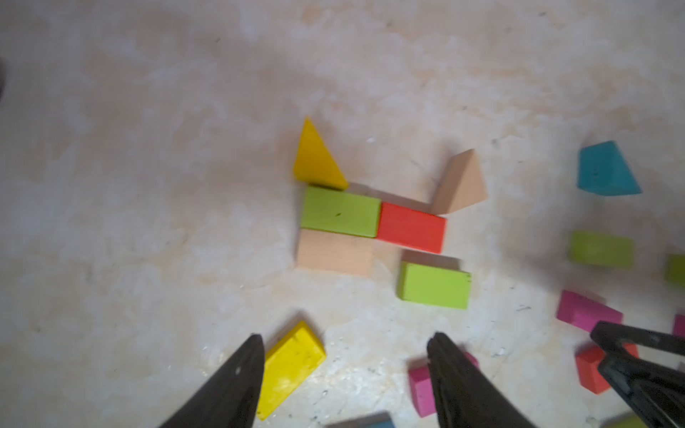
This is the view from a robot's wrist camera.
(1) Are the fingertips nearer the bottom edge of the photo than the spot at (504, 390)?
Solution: No.
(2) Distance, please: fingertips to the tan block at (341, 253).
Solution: Approx. 9.4 centimeters.
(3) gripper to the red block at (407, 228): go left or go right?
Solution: Right.
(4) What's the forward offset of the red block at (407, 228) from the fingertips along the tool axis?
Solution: Approx. 10.8 centimeters.
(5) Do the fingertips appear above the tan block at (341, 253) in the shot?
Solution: No.
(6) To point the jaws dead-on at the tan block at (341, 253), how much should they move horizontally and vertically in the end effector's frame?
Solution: Left by 0.4 centimeters and down by 2.3 centimeters.
